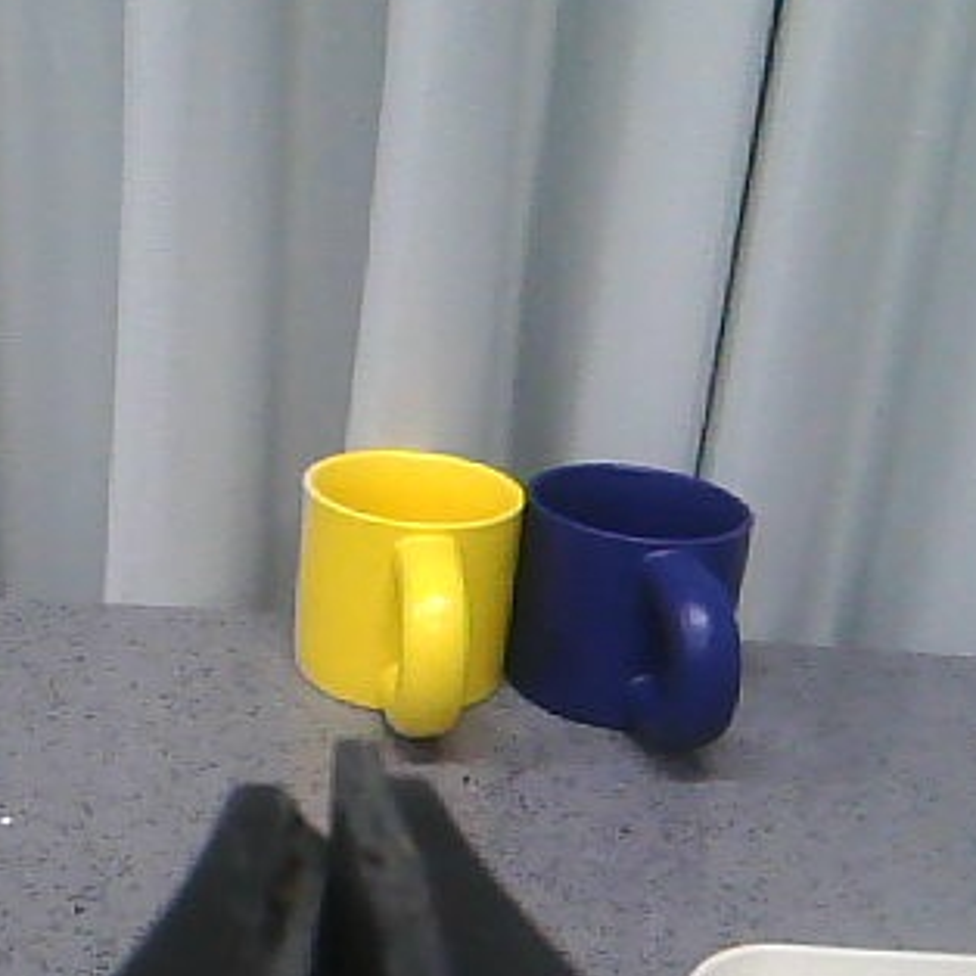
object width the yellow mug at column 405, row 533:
3 in
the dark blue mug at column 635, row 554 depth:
22 in
